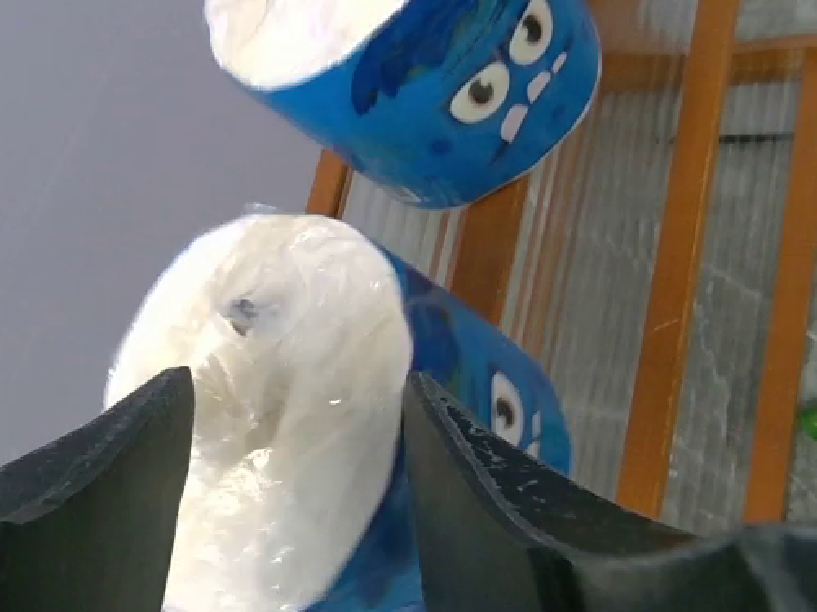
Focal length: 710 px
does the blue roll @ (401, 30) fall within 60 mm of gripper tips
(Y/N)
N
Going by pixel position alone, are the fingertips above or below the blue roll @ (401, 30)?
below
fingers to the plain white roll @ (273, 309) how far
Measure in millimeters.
35 mm
